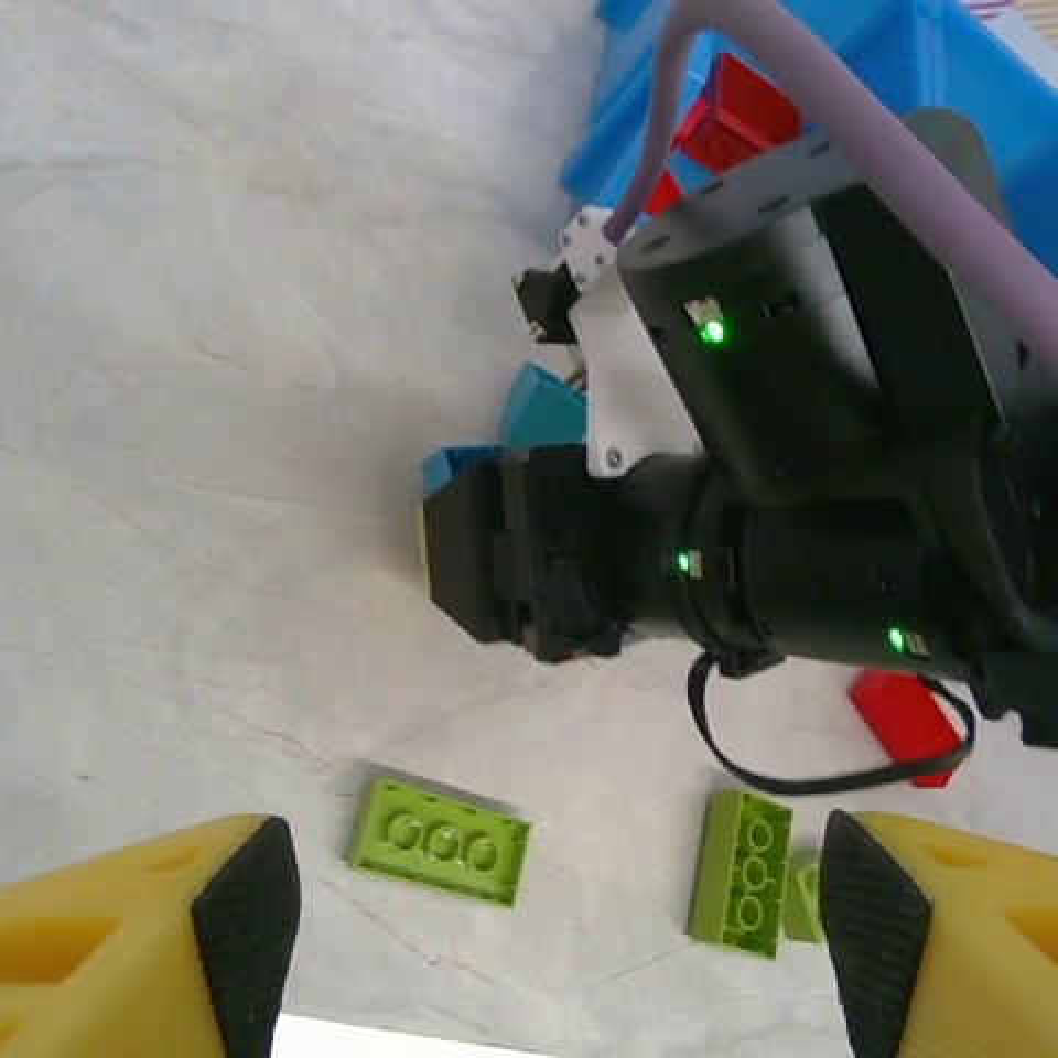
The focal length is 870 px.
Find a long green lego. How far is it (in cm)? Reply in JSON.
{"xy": [424, 838], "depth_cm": 30.8}
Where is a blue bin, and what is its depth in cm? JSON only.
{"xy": [924, 54], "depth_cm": 45.5}
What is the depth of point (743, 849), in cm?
37.1
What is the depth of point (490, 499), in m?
0.273
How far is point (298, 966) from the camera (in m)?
0.285
